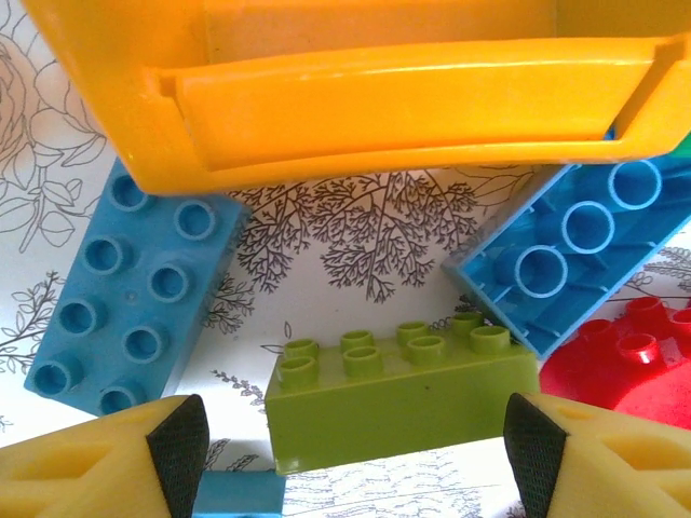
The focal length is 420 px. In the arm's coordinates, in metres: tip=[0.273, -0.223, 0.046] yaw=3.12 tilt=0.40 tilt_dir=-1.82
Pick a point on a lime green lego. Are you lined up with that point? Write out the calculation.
Lime green lego: at (368, 398)
Going straight down, the gripper lands at: (356, 410)
Offset right in the picture ~ 0.003 m
Offset up in the picture ~ 0.003 m
Picture right, in the arm's axes = (cos(yaw), sin(yaw)) = (cos(3.12), sin(3.12)) = (-1.000, 0.022)
Picture up, in the arm's axes = (-sin(yaw), cos(yaw)) = (-0.022, -1.000)
Move = offset right * picture right + offset up * picture up = 0.003 * (-1.000, 0.022) + 0.003 * (-0.022, -1.000) = (-0.003, -0.003) m
New position = tip + move = (0.273, -0.223) + (-0.003, -0.003) = (0.270, -0.226) m
Distance to move = sqrt((-0.003)**2 + (-0.003)**2) = 0.004 m
Lined up (within 0.02 m)? 0.004 < 0.02, so yes
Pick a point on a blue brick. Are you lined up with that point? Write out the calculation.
Blue brick: at (229, 493)
Going straight down, the gripper lands at: (356, 410)
Offset right in the picture ~ -0.034 m
Offset up in the picture ~ -0.032 m
Picture right, in the arm's axes = (cos(yaw), sin(yaw)) = (cos(3.12), sin(3.12)) = (-1.000, 0.022)
Picture up, in the arm's axes = (-sin(yaw), cos(yaw)) = (-0.022, -1.000)
Move = offset right * picture right + offset up * picture up = -0.034 * (-1.000, 0.022) + (-0.032) * (-0.022, -1.000) = (0.035, 0.031) m
New position = tip + move = (0.273, -0.223) + (0.035, 0.031) = (0.308, -0.192) m
Distance to move = sqrt(0.035**2 + 0.031**2) = 0.047 m
Lined up (within 0.02 m)? 0.047 >= 0.02, so no
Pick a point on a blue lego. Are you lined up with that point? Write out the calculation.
Blue lego: at (584, 226)
Going straight down, the gripper lands at: (356, 410)
Offset right in the picture ~ 0.063 m
Offset up in the picture ~ 0.041 m
Picture right, in the arm's axes = (cos(yaw), sin(yaw)) = (cos(3.12), sin(3.12)) = (-1.000, 0.022)
Picture up, in the arm's axes = (-sin(yaw), cos(yaw)) = (-0.022, -1.000)
Move = offset right * picture right + offset up * picture up = 0.063 * (-1.000, 0.022) + 0.041 * (-0.022, -1.000) = (-0.064, -0.040) m
New position = tip + move = (0.273, -0.223) + (-0.064, -0.040) = (0.209, -0.263) m
Distance to move = sqrt((-0.064)**2 + (-0.040)**2) = 0.075 m
Lined up (within 0.02 m)? 0.075 >= 0.02, so no
